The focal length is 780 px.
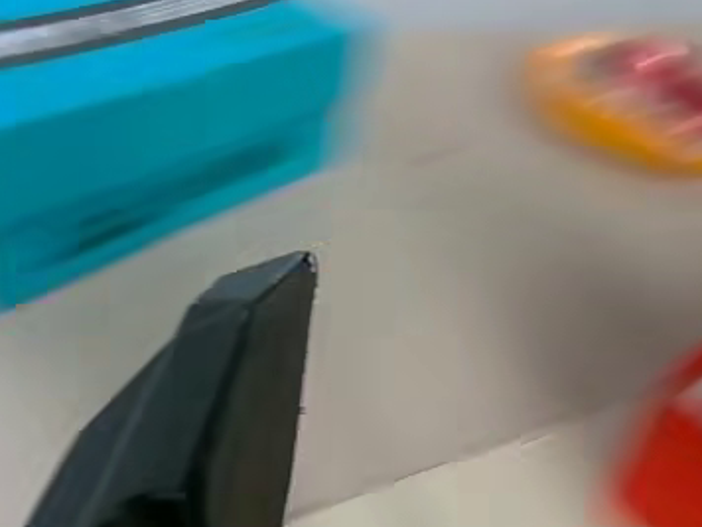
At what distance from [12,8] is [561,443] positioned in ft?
1.042

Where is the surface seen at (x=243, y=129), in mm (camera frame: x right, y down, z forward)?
(-53, -68, 402)

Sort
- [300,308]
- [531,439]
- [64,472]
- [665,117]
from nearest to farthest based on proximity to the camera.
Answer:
[64,472]
[300,308]
[531,439]
[665,117]

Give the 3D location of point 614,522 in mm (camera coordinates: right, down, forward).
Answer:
(103, 101, 295)

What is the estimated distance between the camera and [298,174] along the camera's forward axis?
0.455m

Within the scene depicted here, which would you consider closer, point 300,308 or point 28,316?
point 300,308

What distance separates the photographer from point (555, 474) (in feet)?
1.022

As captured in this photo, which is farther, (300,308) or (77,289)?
(77,289)

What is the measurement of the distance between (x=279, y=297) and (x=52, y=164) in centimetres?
27.2

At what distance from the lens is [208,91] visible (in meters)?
0.369

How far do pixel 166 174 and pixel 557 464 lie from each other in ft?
0.730

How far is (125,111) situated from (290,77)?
95 mm

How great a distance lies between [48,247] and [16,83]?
70mm

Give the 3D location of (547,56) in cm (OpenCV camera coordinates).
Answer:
(14.9, -15.8, 57.6)

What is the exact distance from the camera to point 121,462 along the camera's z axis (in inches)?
2.65

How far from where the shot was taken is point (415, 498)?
0.299 meters

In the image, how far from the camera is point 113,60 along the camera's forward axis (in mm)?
355

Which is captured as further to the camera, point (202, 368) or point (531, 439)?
point (531, 439)

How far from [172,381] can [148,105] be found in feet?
0.971

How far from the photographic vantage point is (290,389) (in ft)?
0.304

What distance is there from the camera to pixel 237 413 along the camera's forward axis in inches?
2.84

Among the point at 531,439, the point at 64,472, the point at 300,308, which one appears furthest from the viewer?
the point at 531,439

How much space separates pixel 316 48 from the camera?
1.327ft
